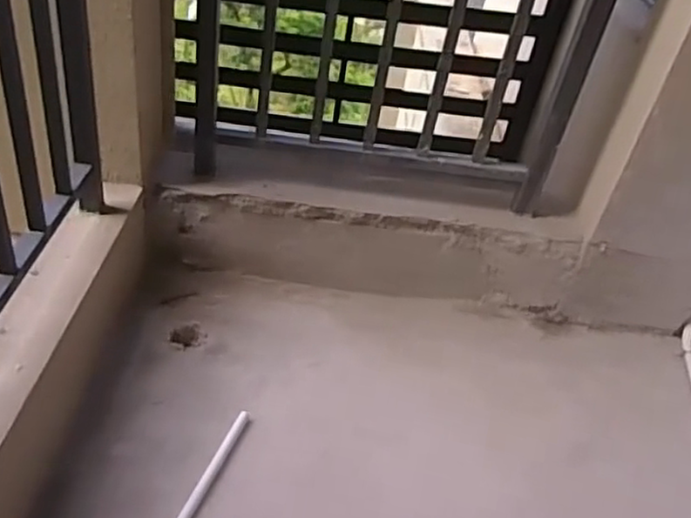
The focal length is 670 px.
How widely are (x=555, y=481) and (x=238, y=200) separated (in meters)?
0.879

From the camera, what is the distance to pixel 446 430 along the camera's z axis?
1.281 metres

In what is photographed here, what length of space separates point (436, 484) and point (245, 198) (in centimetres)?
76.1

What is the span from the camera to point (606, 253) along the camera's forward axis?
153.1 centimetres

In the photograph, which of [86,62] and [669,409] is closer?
[86,62]

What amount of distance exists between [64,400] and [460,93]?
1.993 metres

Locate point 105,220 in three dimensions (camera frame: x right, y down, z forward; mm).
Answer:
(-512, -82, 1373)

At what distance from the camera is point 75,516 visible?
102.0 cm

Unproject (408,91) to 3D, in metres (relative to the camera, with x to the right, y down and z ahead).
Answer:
(0.126, -0.355, 1.500)

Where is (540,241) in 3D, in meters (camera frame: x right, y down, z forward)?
(0.423, -0.034, 1.555)

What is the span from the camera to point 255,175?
1.589m

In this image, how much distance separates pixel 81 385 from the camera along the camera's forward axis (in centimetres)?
119.5

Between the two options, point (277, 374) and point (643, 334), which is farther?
point (643, 334)

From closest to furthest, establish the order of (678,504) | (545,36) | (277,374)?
1. (678,504)
2. (277,374)
3. (545,36)

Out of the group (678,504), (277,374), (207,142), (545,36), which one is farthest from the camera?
(545,36)

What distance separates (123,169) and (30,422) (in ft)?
2.143

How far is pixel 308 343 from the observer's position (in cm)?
150.1

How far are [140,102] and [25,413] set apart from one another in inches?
28.91

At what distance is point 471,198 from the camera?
1.585 metres

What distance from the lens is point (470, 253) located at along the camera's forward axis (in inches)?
62.43

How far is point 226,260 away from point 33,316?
1.958 ft

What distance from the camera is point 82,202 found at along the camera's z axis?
1352mm

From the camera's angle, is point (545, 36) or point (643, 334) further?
point (545, 36)
